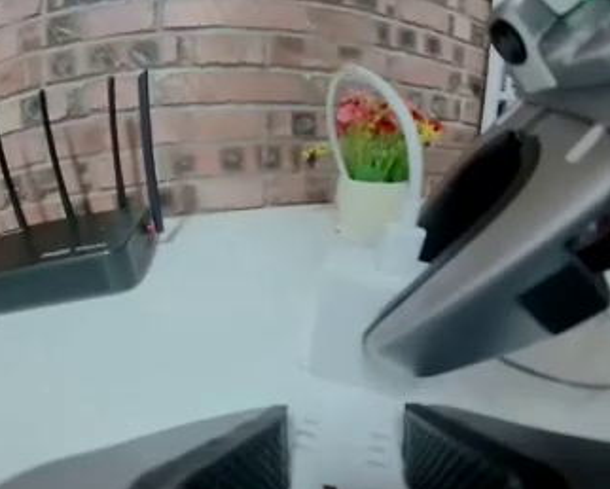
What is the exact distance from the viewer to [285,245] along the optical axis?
354mm

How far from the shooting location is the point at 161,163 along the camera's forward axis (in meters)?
0.43

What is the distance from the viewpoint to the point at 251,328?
0.21m

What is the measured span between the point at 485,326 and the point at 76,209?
0.56 meters

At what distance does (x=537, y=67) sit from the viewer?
0.08 m

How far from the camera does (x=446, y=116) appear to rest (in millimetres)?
539

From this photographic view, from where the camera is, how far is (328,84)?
458mm

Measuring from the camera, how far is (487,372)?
0.510ft

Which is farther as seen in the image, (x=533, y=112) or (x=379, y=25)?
(x=379, y=25)

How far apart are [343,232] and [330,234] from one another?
0.02 meters

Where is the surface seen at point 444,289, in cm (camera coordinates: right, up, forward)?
(4.5, -1.4, 8.5)

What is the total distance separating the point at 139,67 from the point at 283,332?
0.44 metres

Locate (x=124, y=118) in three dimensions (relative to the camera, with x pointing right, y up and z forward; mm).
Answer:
(-279, 197, 390)

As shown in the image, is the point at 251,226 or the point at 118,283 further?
the point at 251,226

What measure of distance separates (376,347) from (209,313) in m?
0.16

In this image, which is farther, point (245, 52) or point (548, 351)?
point (245, 52)

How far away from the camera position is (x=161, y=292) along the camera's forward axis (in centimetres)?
25.0
